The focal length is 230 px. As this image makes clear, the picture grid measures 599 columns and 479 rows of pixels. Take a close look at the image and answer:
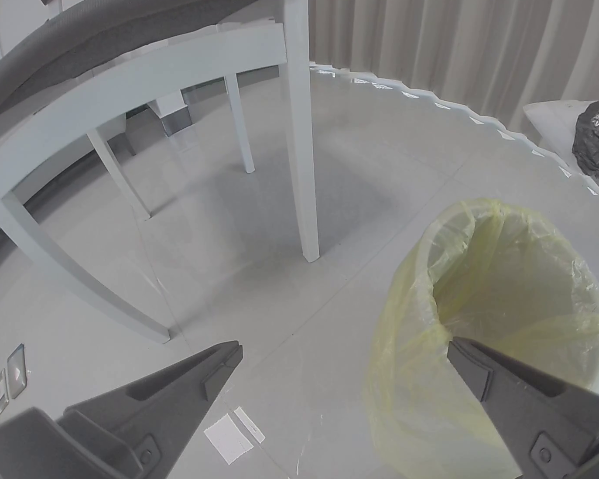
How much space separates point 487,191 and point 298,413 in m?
0.778

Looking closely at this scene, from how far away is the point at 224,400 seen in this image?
1.088 ft

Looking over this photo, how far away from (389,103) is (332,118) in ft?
1.274

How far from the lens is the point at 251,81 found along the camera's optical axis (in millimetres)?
1445

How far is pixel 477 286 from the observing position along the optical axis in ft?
0.893

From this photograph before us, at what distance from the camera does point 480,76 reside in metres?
0.780

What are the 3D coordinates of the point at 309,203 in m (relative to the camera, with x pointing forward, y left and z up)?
(0.358, -0.014, 0.057)

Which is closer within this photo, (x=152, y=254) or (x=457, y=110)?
(x=152, y=254)

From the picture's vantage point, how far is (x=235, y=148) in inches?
31.80

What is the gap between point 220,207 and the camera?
2.015 feet

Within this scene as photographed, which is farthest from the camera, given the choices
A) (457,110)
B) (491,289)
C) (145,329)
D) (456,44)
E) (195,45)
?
(457,110)

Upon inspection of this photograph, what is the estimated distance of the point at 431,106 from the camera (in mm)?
1000

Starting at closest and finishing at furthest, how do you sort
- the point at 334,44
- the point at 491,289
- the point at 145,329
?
1. the point at 491,289
2. the point at 145,329
3. the point at 334,44

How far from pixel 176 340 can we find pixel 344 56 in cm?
188.2

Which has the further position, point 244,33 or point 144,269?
point 144,269

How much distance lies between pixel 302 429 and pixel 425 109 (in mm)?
1355

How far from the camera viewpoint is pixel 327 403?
1.028ft

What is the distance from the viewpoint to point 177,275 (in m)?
0.495

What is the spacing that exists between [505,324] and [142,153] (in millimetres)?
1328

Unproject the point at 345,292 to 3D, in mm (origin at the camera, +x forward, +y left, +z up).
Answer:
(427, -88, -104)

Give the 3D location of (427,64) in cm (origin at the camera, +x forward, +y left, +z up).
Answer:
(96.8, -71.4, 103.4)

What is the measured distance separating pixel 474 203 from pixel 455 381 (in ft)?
0.600

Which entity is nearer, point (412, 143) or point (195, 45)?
point (195, 45)
